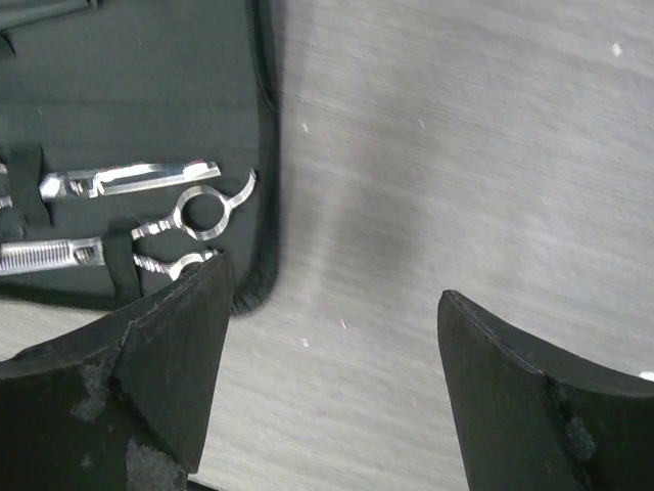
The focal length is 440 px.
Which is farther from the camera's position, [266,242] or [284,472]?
[284,472]

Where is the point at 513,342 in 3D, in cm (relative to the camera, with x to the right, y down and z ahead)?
(4.0, 2.1, 9.4)

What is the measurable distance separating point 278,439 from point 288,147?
16.2 centimetres

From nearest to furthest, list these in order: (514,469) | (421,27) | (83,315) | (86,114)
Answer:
(514,469)
(421,27)
(86,114)
(83,315)

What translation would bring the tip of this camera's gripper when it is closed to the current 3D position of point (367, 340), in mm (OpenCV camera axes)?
(21, 33, 85)

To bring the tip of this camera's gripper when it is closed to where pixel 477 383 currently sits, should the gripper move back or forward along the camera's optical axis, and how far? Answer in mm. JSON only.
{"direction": "back", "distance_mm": 48}

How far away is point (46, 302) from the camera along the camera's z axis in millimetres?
244

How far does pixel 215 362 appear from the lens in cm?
13.3

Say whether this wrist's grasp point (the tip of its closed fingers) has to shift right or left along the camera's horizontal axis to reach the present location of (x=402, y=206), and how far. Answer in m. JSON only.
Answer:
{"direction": "right", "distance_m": 0.036}

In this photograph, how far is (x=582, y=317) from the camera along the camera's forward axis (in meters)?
0.220

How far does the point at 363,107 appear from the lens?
0.212 metres

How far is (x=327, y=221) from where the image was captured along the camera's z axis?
225 millimetres

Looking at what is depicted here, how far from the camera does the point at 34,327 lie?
0.255 meters

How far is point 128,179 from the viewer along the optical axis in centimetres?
23.2

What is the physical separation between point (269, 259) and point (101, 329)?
0.443 feet

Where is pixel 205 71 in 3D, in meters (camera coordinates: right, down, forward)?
(-0.059, -0.085, 0.216)

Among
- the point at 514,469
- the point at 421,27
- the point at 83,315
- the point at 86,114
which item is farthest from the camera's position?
the point at 83,315

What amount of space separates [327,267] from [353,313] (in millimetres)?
28

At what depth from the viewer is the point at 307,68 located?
0.694 ft

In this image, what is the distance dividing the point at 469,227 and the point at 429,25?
0.097m

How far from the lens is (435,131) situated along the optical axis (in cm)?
21.1

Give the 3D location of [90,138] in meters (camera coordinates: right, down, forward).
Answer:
(-0.122, -0.055, 0.230)

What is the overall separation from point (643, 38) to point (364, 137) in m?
0.132

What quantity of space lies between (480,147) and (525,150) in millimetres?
21

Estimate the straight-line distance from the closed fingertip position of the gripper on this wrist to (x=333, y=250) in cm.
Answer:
7.9

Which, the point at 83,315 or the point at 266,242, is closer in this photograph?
the point at 266,242
